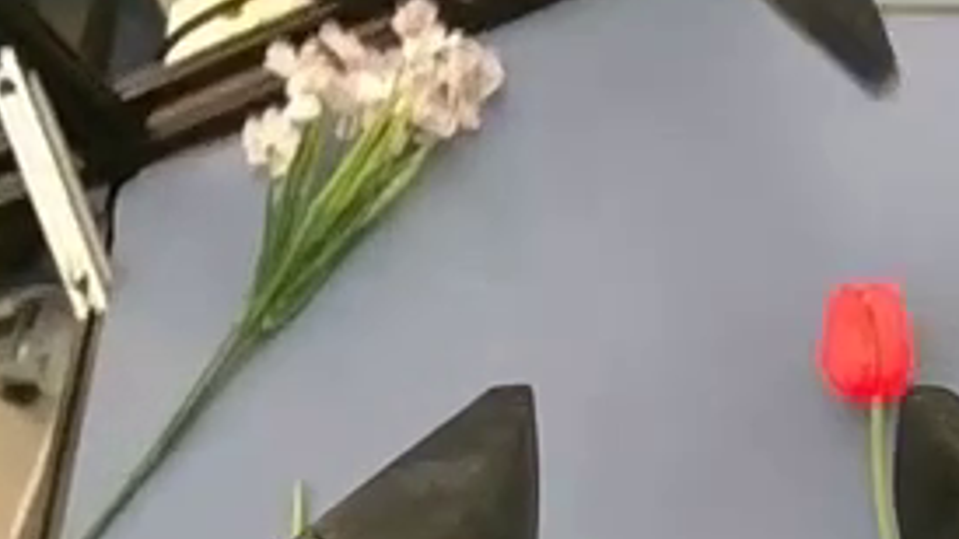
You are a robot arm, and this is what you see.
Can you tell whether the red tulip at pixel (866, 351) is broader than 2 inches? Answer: No
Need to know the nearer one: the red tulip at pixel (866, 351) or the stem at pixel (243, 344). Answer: The red tulip
